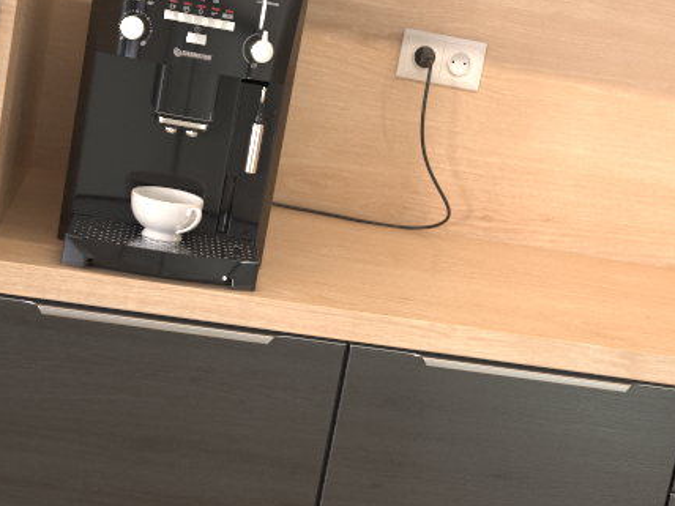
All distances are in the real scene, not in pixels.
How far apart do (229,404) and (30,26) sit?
1.92 ft

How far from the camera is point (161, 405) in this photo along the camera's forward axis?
1.86 m

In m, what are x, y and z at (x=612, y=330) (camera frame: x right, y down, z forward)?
(0.40, 0.11, 2.01)

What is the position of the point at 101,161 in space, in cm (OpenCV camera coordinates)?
(-32, -12, 192)

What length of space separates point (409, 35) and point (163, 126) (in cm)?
60

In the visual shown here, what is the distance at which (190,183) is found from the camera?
194 centimetres

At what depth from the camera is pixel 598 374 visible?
1921 millimetres

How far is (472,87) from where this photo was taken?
2.40 m

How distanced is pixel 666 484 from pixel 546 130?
724mm

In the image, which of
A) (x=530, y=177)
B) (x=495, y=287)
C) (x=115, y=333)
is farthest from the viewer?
(x=530, y=177)

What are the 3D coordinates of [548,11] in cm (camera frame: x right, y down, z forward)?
(36, -42, 238)

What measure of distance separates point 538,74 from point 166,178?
30.5 inches

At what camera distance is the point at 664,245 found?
251 cm

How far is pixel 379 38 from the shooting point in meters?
2.36

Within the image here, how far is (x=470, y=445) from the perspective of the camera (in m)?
1.92

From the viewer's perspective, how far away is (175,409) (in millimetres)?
1865

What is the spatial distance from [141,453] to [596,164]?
1019 millimetres

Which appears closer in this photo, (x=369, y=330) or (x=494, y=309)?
(x=369, y=330)

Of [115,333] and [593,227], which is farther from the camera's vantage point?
[593,227]

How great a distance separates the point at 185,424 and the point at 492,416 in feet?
1.36

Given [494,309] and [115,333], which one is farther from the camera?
[494,309]

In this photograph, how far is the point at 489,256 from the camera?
2.35 metres

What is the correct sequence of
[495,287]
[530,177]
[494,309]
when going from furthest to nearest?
1. [530,177]
2. [495,287]
3. [494,309]
